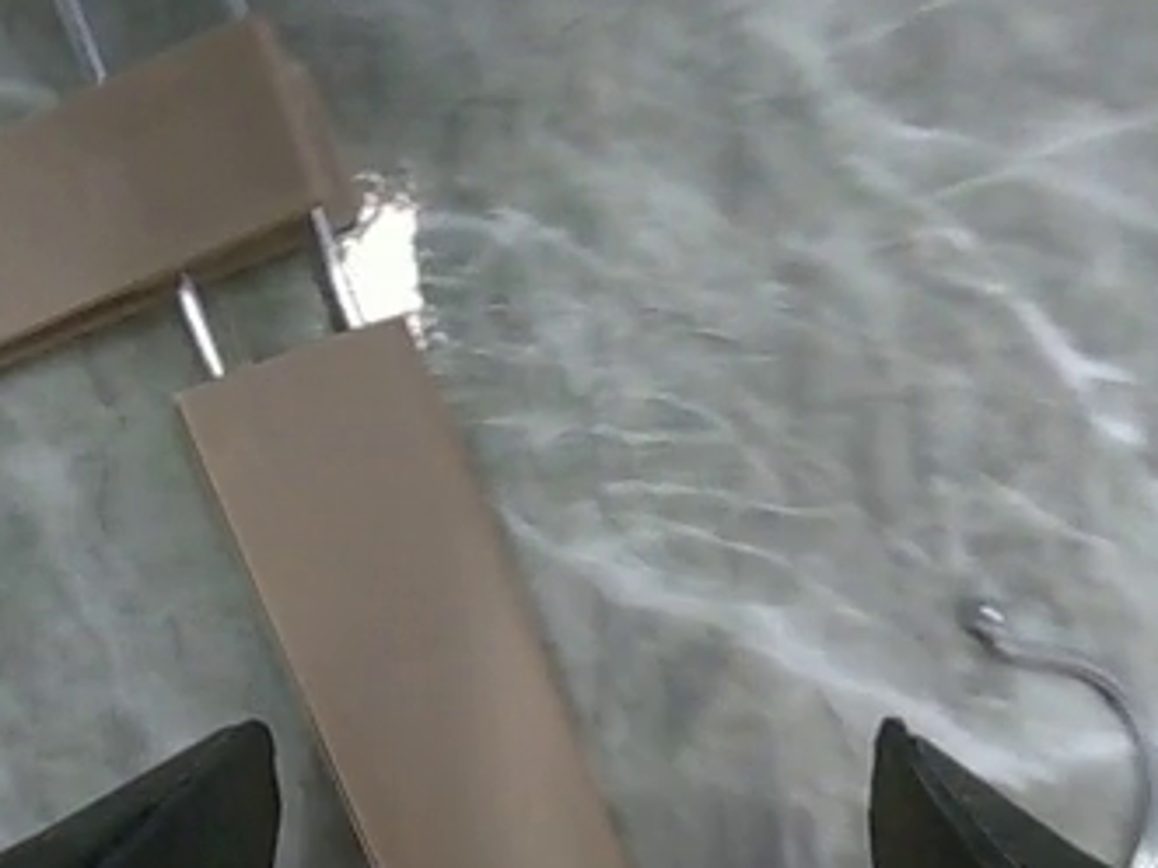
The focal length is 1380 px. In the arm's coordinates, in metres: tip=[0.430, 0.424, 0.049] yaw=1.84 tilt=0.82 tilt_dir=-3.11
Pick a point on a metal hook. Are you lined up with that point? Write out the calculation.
Metal hook: pixel (988, 624)
Spot straight below the gripper: (526, 723)
Offset right in the picture ~ 0.066 m
Offset up in the picture ~ 0.010 m
Picture right, in the arm's axes = (cos(yaw), sin(yaw)) = (cos(1.84), sin(1.84)) = (-0.266, 0.964)
Picture up, in the arm's axes = (-sin(yaw), cos(yaw)) = (-0.964, -0.266)
Move = offset right * picture right + offset up * picture up = 0.066 * (-0.266, 0.964) + 0.010 * (-0.964, -0.266) = (-0.027, 0.061) m
Target = tip + move = (0.430, 0.424) + (-0.027, 0.061) = (0.403, 0.485) m
Distance to move = sqrt((-0.027)**2 + 0.061**2) = 0.067 m
Lined up (within 0.02 m)? 0.067 >= 0.02, so no
